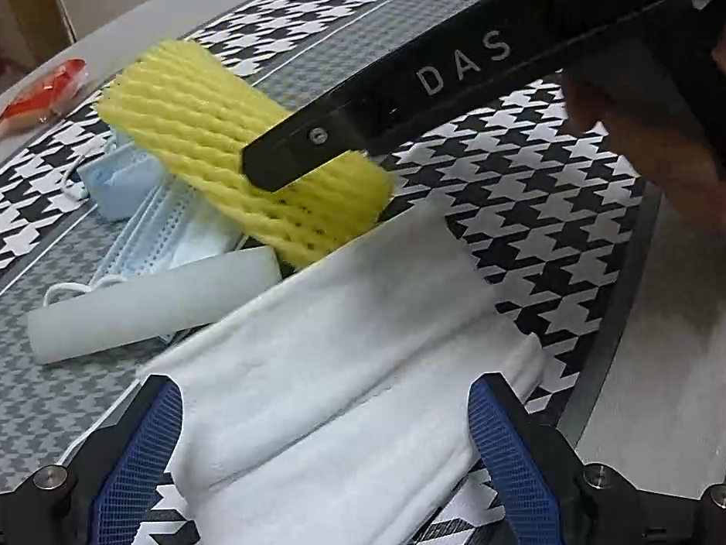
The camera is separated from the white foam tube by 16 cm.
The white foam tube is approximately 2 cm in width.
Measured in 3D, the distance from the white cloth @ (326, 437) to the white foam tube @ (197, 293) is 7 cm.
